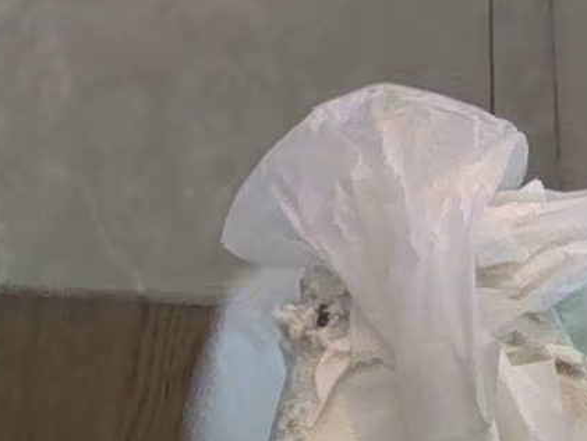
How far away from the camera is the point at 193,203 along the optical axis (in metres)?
0.842

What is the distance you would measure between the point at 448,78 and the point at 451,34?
2.24 inches

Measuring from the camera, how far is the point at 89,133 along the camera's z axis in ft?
2.918

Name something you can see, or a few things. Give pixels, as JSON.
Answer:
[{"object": "trash bag", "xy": [423, 212]}]

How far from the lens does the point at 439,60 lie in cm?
90.7

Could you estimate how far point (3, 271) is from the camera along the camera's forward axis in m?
0.819

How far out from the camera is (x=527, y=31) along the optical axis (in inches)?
36.16

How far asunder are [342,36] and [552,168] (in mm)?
254

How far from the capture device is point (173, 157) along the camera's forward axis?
0.868m

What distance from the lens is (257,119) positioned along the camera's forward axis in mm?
885

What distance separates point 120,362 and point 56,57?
34.5 cm

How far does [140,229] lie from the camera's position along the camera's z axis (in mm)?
831

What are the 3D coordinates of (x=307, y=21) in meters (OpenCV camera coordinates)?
(0.016, -0.205, 0.943)

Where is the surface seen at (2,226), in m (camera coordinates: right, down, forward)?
(-0.266, 0.006, 0.843)

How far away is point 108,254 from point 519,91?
42.4cm
